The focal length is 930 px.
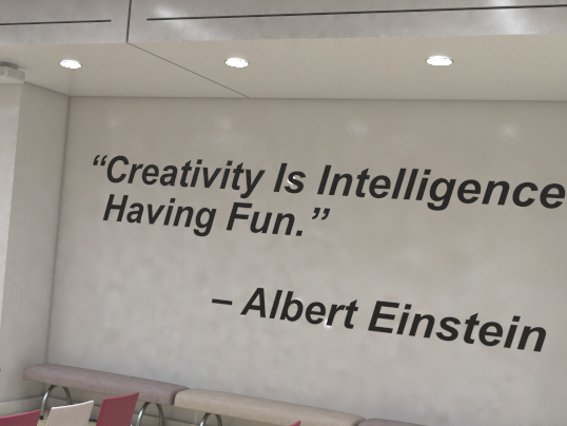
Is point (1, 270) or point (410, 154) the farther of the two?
point (1, 270)

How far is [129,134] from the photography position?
33.1ft

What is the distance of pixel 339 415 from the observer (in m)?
8.48

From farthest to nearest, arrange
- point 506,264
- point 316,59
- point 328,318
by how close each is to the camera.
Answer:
point 328,318
point 506,264
point 316,59

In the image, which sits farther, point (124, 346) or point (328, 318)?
point (124, 346)

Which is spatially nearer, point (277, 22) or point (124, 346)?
point (277, 22)

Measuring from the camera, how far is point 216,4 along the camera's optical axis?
7.08 meters

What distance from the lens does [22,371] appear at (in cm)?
991

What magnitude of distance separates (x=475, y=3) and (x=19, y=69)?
4591 millimetres

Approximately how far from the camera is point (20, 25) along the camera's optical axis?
778 centimetres

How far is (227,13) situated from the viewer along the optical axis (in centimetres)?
704

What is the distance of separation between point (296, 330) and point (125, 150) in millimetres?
2753

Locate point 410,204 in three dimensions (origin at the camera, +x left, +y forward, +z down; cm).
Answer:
(-118, 885, -8)

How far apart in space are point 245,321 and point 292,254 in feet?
2.75

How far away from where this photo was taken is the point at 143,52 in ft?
25.2

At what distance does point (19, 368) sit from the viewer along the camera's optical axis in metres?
9.86

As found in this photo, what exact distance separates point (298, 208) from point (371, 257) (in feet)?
2.92

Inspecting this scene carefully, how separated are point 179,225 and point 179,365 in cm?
147

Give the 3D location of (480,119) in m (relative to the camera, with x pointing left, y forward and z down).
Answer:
(-1.77, 8.67, -0.84)

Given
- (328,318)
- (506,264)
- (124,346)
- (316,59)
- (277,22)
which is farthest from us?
(124,346)

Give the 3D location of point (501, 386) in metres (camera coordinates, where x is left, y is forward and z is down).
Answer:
(-1.93, 8.40, 1.54)

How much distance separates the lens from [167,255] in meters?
9.80

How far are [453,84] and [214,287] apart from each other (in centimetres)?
320
